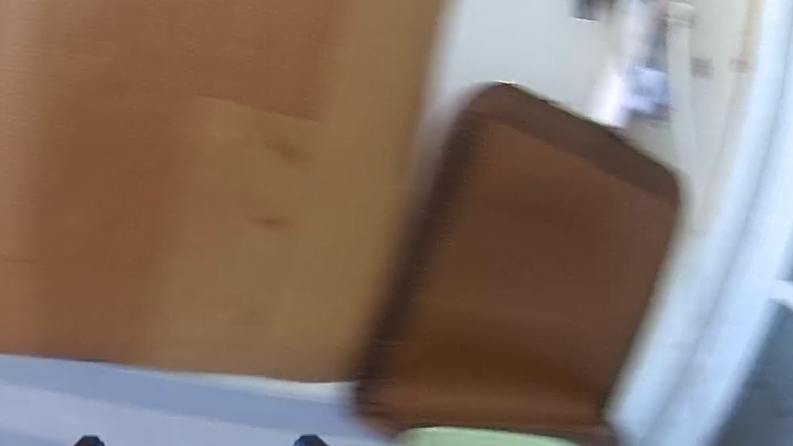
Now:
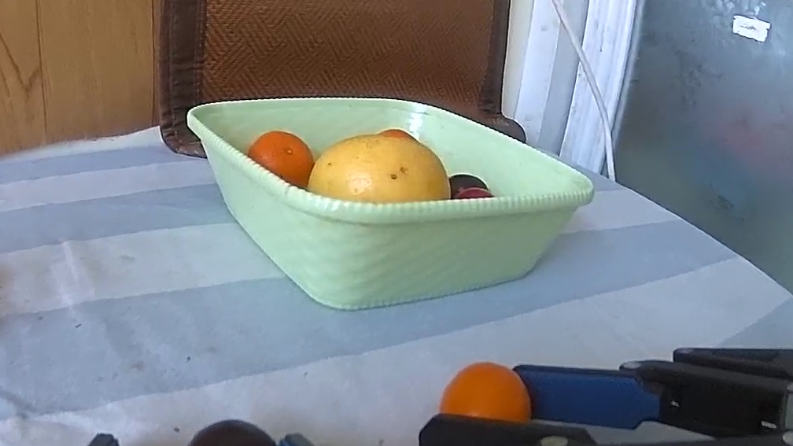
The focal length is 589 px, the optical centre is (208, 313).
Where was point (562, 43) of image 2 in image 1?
[679, 362]
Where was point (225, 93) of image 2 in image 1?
[404, 371]
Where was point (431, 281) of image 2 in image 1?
out of view
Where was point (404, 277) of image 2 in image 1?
out of view
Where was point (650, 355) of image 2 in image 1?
out of view
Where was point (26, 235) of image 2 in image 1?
out of view
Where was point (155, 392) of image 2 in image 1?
out of view
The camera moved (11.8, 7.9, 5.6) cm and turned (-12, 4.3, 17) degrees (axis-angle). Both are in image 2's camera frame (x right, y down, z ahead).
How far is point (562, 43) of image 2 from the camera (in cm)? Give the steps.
Match in image 1: (679, 362)
Lens distortion: too large to triangulate
Estimated depth ≈ 52.0 cm
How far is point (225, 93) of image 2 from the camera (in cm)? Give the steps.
Match in image 1: (404, 371)
Lens distortion: too large to triangulate
Estimated depth ≈ 46.8 cm
